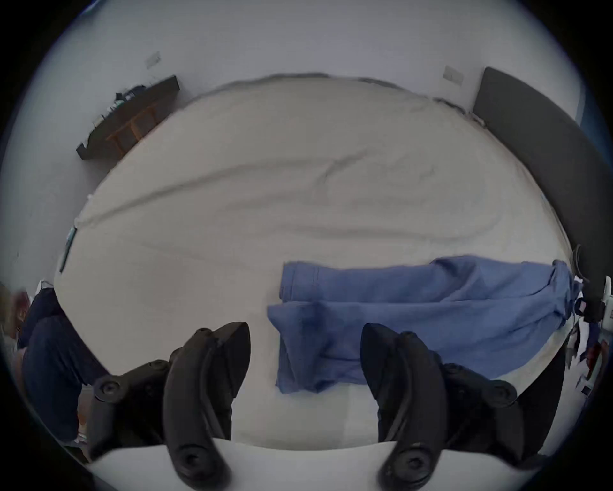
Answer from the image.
the spot at x=267, y=193 camera range: 23.5 centimeters
depth at the spot at x=334, y=260: 18.6 centimeters
the spot at x=222, y=303 depth estimate: 16.4 centimeters
